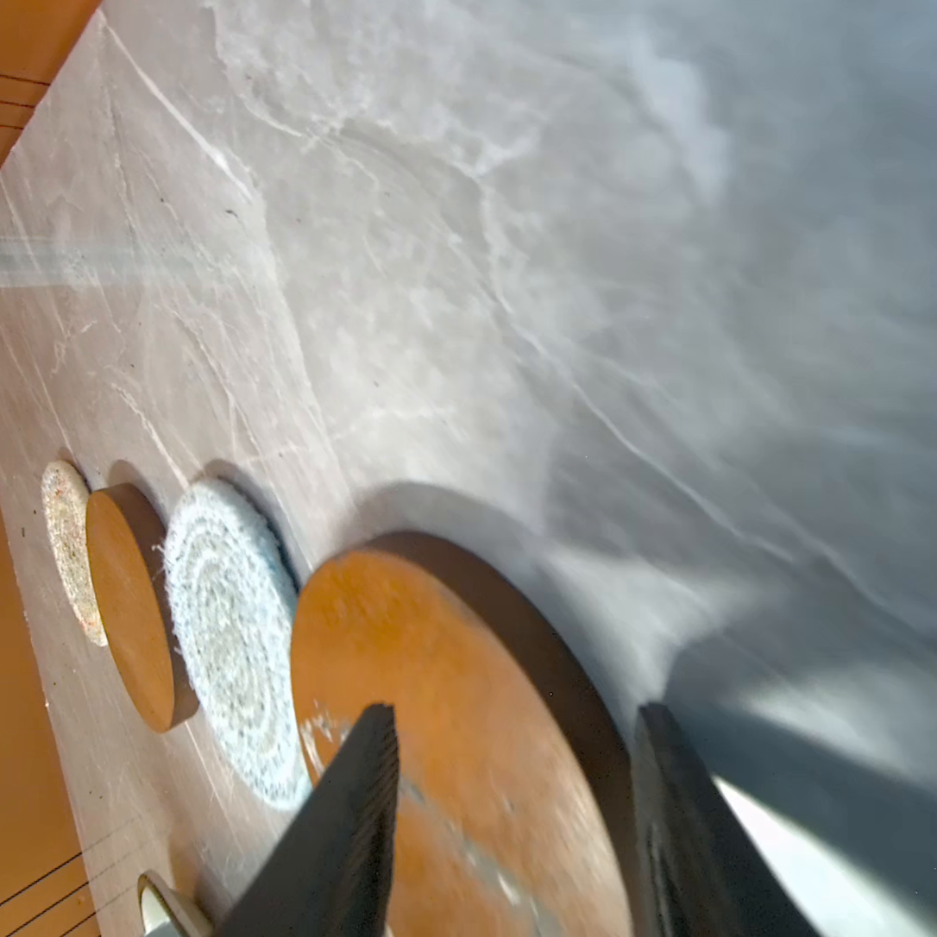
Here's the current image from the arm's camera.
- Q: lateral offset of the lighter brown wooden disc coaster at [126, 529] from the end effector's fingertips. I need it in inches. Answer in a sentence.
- Centering the tool tip on the lighter brown wooden disc coaster at [126, 529] calls for a sideways translation of 6.5 inches left.
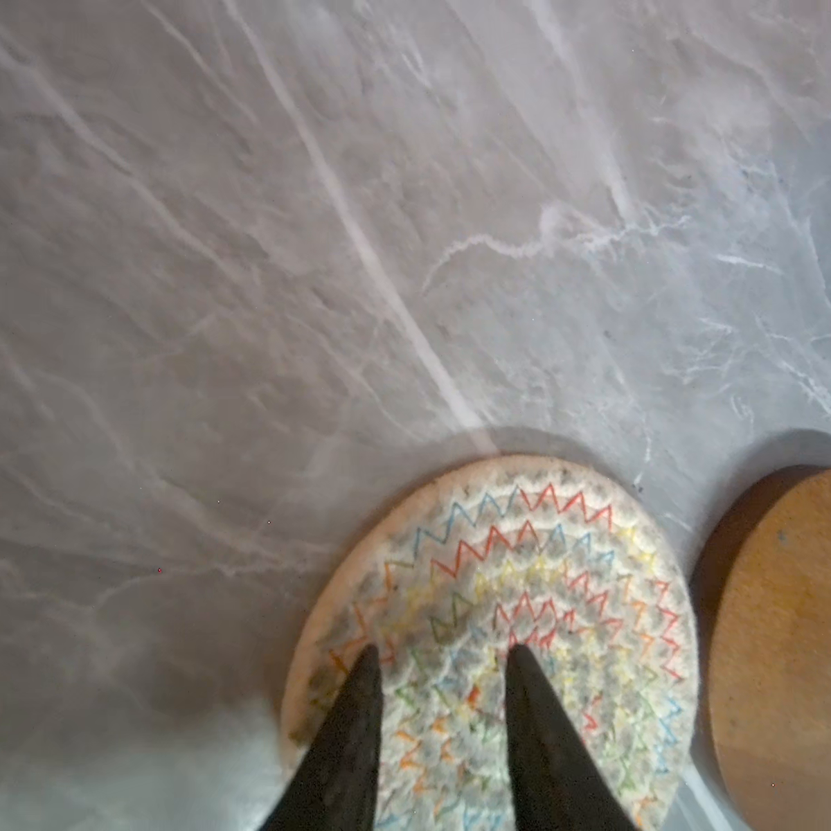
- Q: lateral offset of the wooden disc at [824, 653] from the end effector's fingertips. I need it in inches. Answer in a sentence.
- Centering the tool tip on the wooden disc at [824, 653] calls for a sideways translation of 4.6 inches right.
